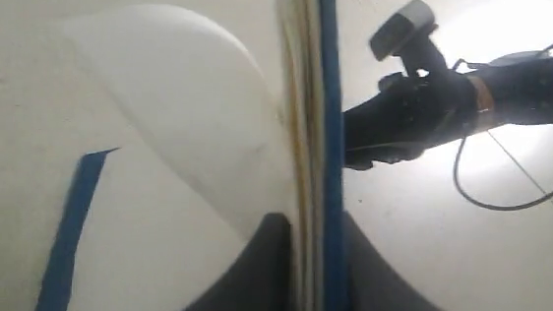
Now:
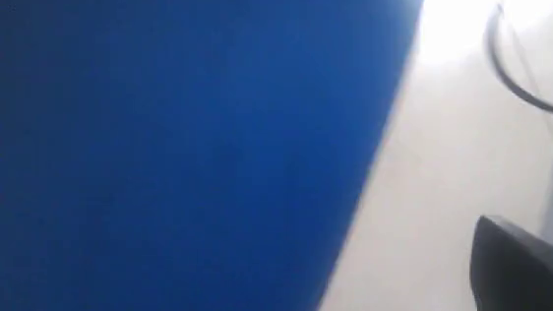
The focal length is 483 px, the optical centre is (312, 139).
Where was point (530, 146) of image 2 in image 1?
out of view
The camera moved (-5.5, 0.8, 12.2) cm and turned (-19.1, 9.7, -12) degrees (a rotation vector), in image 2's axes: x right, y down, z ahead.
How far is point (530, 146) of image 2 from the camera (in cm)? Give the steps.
Match in image 1: out of view, so can't triangulate
Depth by eye ≈ 55.4 cm
